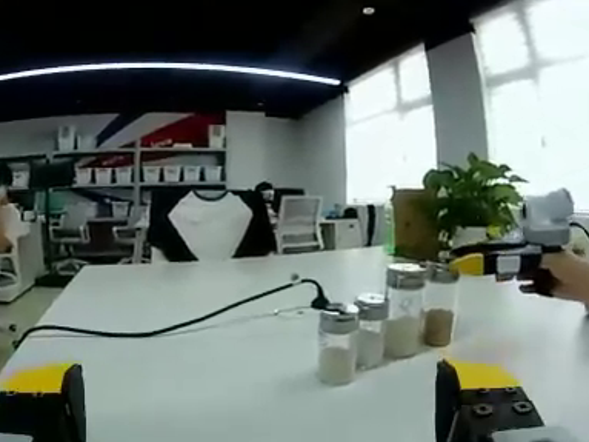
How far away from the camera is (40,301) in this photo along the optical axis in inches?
94.93

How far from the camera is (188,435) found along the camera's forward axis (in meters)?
0.237

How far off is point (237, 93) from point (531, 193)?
15.147 ft

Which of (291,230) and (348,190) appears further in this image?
(348,190)

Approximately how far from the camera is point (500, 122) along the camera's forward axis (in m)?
2.317

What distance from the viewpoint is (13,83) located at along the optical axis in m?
3.065

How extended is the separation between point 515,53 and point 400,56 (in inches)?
61.76

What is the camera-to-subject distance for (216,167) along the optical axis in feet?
16.683

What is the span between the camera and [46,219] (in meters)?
2.873

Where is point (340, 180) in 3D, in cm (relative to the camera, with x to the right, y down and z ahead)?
(67.5, -57.9, 466.4)

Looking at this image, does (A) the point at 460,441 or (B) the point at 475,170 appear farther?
(B) the point at 475,170

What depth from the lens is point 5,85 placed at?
302.3 cm

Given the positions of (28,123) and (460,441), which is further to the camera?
(28,123)

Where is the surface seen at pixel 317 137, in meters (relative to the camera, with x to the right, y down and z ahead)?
(0.390, -1.355, 5.179)

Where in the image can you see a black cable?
(176,325)

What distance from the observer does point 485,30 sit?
2.227 meters

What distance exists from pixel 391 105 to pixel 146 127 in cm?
381.9

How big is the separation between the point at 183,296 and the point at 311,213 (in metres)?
2.608
